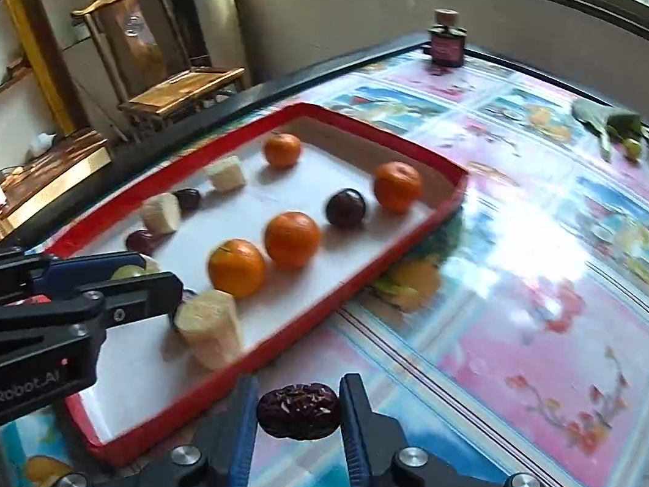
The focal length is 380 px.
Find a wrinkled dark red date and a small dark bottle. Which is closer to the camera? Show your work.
Wrinkled dark red date: pixel (299, 410), depth ≈ 11.2 cm
Small dark bottle: pixel (448, 45), depth ≈ 44.2 cm
Comparison: 11.2 < 44.2
Answer: wrinkled dark red date
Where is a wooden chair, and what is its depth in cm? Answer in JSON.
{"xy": [172, 85], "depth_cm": 140.1}
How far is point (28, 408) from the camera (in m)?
0.081
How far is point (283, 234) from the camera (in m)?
0.228
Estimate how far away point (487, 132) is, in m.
0.333
